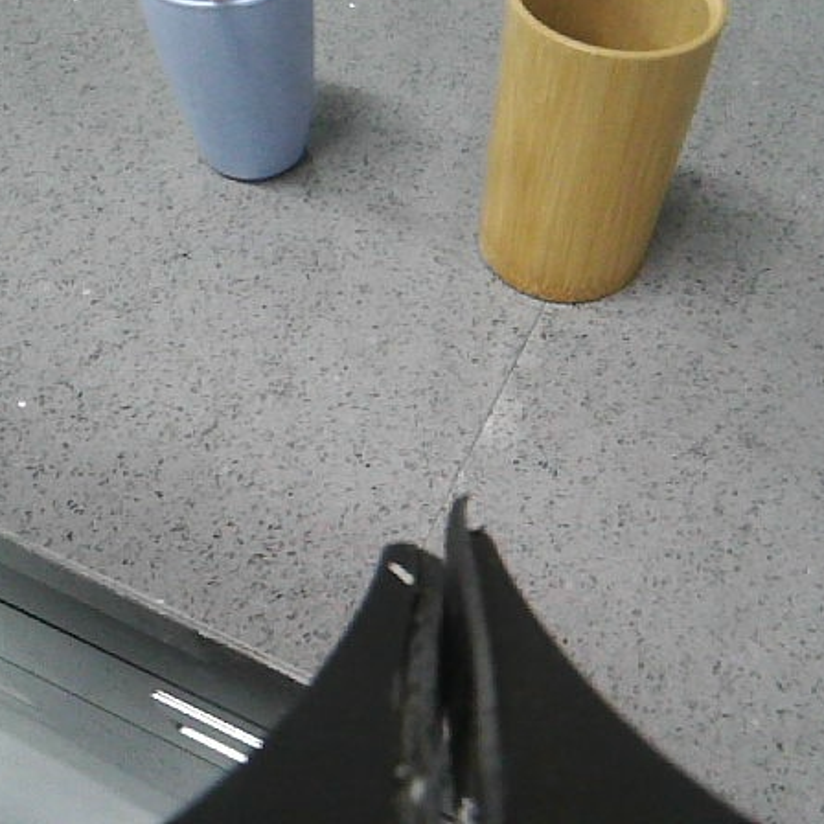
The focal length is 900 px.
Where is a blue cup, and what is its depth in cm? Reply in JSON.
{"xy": [238, 56], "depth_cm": 39.0}
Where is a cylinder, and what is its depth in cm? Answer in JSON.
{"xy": [615, 22], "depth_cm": 37.9}
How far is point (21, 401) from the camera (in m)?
0.378
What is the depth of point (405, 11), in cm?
56.0
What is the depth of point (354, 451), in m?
0.366
